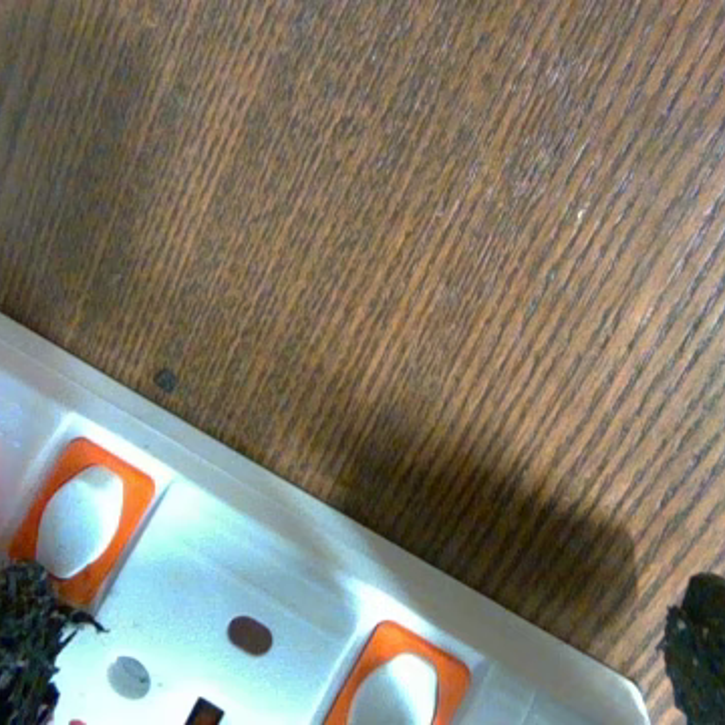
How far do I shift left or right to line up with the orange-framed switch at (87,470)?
My estimate is 1.7 inches left.

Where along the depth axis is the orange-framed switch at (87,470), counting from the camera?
Somewhere near 3.8 inches.

